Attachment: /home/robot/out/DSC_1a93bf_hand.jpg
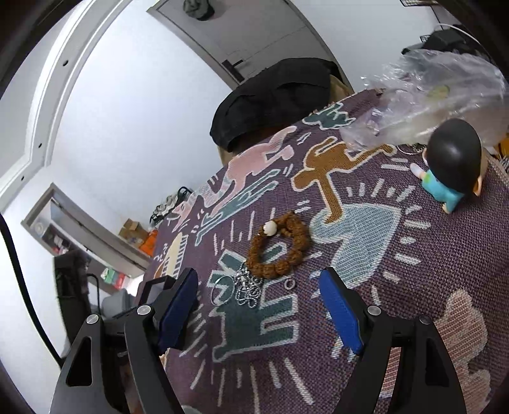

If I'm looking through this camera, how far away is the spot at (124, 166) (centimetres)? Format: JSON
{"estimate_cm": 174.4}
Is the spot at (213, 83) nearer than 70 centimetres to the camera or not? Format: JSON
{"estimate": false}
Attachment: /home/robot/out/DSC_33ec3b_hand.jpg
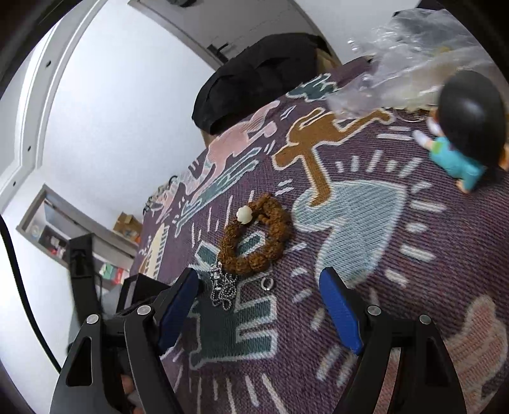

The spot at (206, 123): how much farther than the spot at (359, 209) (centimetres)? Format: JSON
{"estimate_cm": 40.6}
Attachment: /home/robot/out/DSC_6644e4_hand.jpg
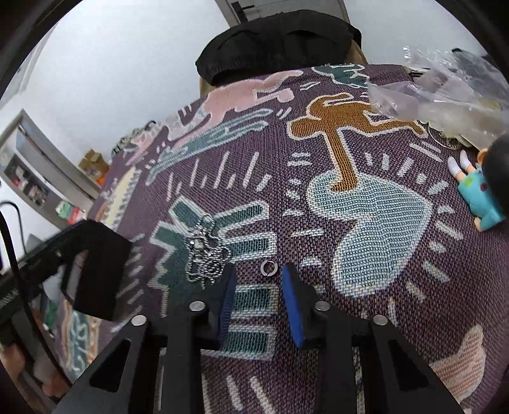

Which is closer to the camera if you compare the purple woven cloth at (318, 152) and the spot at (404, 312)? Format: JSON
{"estimate": "spot at (404, 312)"}
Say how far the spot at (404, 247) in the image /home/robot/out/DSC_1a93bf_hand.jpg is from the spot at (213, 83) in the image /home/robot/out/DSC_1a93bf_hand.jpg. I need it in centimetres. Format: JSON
{"estimate_cm": 170.3}
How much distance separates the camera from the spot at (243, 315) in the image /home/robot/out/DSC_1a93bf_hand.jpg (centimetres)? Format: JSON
{"estimate_cm": 22.5}
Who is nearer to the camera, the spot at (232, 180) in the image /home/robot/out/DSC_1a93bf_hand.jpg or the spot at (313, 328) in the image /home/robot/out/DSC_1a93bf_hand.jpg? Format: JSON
{"estimate": "spot at (313, 328) in the image /home/robot/out/DSC_1a93bf_hand.jpg"}
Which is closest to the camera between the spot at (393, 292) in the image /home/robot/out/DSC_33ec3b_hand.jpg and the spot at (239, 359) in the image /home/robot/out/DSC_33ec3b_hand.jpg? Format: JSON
{"estimate": "spot at (393, 292) in the image /home/robot/out/DSC_33ec3b_hand.jpg"}
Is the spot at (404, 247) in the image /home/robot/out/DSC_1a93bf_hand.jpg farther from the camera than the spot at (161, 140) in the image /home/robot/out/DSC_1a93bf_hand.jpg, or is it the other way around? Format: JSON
{"estimate": "spot at (161, 140) in the image /home/robot/out/DSC_1a93bf_hand.jpg"}
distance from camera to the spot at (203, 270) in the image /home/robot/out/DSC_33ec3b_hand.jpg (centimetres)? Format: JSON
{"estimate_cm": 25.1}
